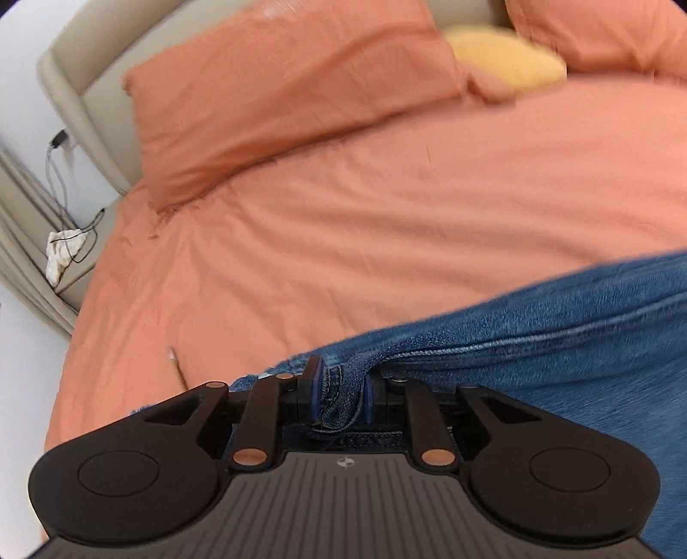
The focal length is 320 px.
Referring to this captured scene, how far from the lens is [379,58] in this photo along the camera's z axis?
1.264 feet

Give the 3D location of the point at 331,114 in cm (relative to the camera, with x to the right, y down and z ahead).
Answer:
(-2.0, -27.0, 44.1)

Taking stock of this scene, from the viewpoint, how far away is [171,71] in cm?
45.9

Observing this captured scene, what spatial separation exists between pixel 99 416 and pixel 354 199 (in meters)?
0.439

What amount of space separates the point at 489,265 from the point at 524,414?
0.651 ft

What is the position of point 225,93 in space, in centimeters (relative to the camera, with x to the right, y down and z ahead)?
(-20.2, -33.0, 43.8)

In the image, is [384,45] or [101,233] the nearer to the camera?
[384,45]

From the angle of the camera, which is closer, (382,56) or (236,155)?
(382,56)

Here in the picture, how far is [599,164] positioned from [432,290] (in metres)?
0.265

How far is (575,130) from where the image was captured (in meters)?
0.302

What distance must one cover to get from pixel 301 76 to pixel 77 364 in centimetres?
60.7

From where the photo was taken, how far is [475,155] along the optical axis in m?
0.335

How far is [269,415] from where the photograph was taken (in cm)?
7.8

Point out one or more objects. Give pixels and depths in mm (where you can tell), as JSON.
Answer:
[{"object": "jeans", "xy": [536, 344]}, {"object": "orange bedspread", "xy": [343, 214], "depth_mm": 353}, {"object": "beige headboard", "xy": [77, 72]}]

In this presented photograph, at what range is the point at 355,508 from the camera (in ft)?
0.154

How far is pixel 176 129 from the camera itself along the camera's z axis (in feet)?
1.573

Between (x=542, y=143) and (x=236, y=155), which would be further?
(x=236, y=155)

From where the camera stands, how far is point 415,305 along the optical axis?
0.846 feet
